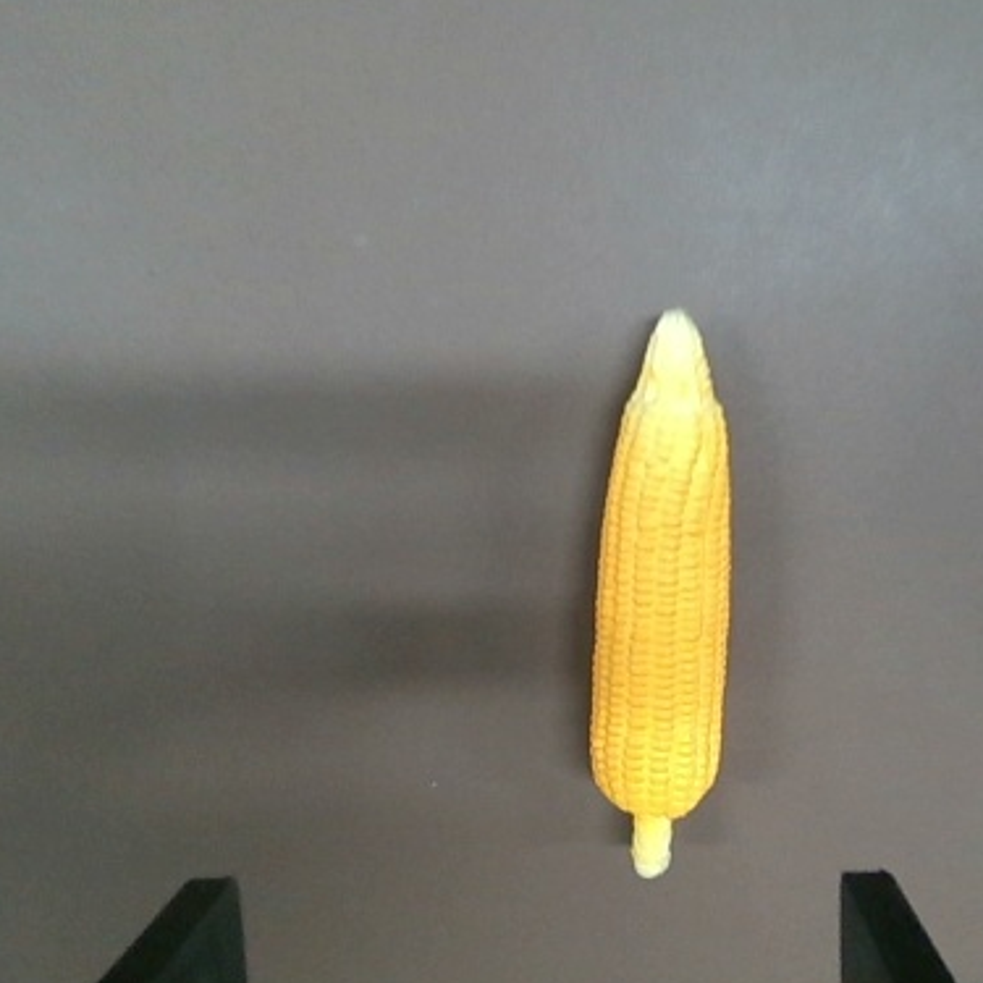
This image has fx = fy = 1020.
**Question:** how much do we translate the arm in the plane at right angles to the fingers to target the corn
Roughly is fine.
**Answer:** Right by 1 inch, up by 0 inches

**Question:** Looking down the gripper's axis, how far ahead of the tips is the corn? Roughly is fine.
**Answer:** 7 inches

